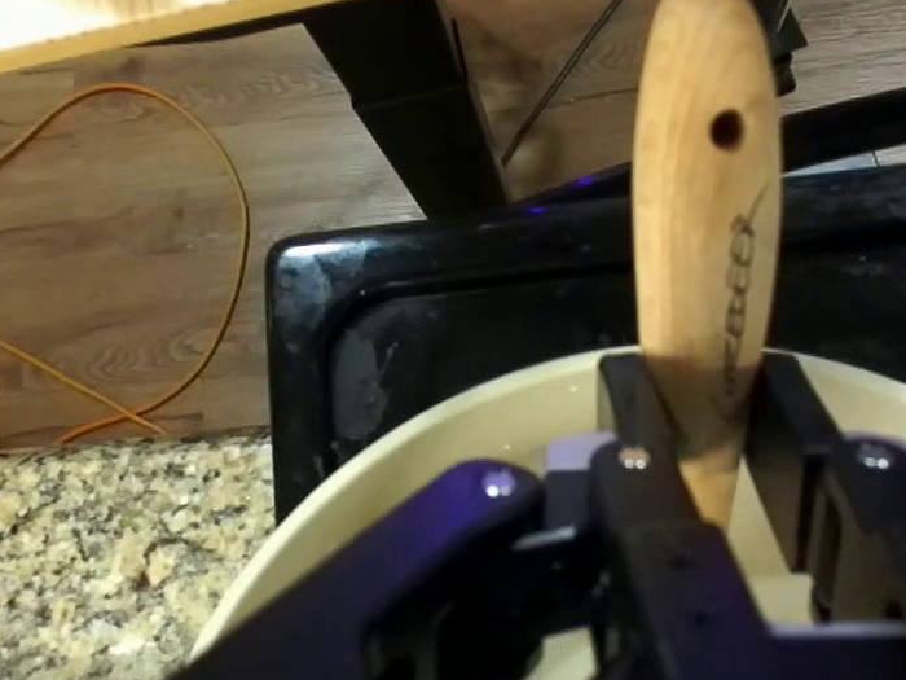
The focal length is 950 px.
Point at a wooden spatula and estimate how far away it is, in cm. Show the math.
Location: (704, 127)
Edge pixels: (634, 248), (777, 248)
Apparent span = 777 − 634 = 143 px
Actual span ≈ 2.3 cm
Depth = focal length × actual span ÷ apparent span = 950 × 2.3 ÷ 143 = 15.3 cm
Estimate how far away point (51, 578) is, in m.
0.388
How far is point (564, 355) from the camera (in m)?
0.334
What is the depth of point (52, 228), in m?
1.347
